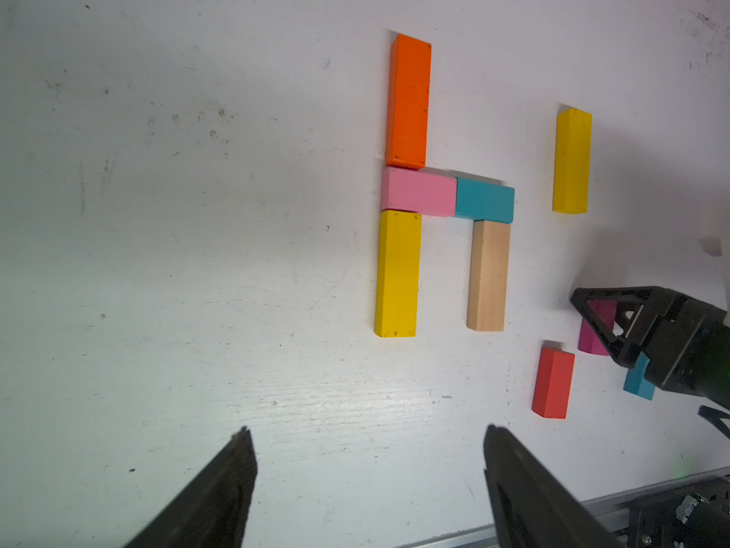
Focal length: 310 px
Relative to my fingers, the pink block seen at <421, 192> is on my right.
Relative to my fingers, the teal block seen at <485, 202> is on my right.
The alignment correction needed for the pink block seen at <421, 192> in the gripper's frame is 1.4 inches right and 1.3 inches up.
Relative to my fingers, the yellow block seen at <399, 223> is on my right.
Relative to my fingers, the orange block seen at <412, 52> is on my right.
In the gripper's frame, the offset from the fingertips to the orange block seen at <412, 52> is 1.1 inches right, 4.8 inches up and 8.3 inches forward.
